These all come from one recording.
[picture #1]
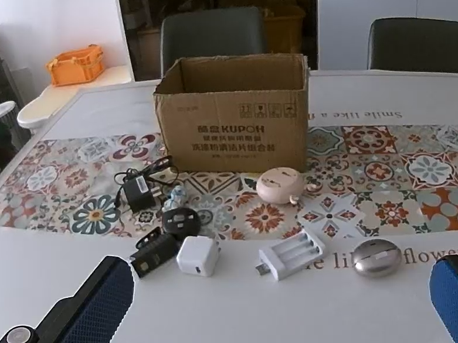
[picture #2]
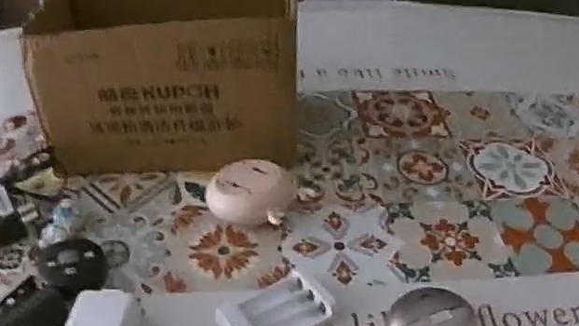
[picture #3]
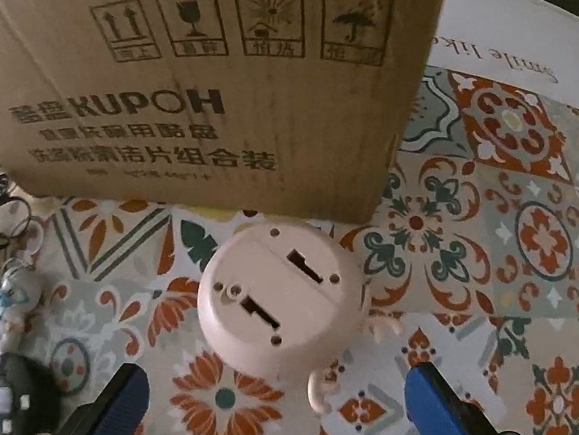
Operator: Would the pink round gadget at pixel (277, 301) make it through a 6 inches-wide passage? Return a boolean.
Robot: True
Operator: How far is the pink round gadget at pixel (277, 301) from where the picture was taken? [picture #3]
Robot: 5.5 inches.
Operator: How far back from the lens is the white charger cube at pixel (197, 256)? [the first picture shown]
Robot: 16.7 inches.
